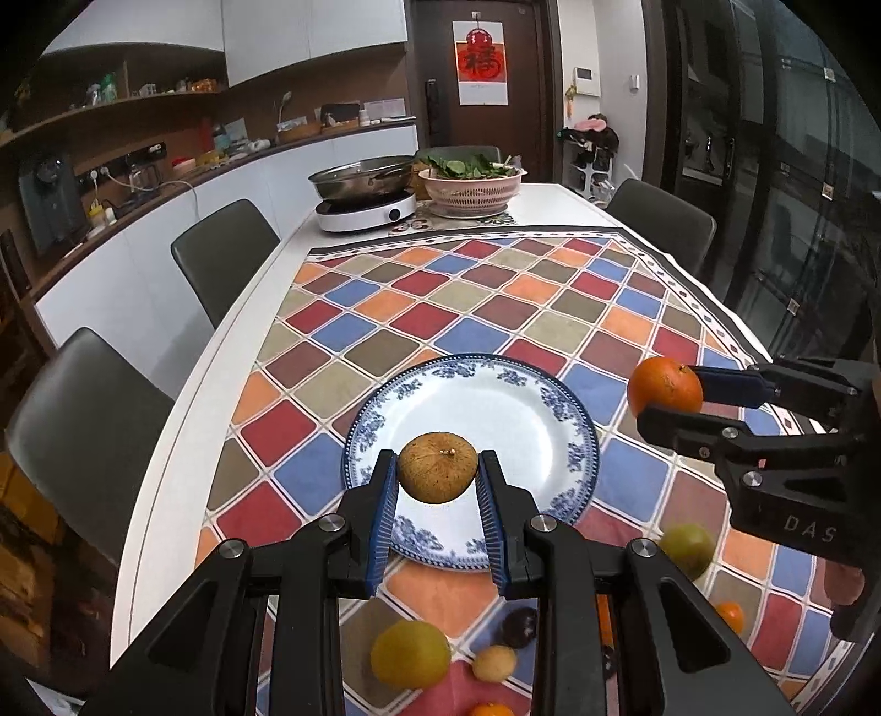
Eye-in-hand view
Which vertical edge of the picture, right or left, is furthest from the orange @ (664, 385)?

left

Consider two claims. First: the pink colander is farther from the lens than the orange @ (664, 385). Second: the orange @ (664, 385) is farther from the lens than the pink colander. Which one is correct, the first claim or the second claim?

the first claim

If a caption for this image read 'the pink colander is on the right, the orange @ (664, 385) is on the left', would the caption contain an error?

yes

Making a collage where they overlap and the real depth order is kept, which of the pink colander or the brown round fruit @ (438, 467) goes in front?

the brown round fruit

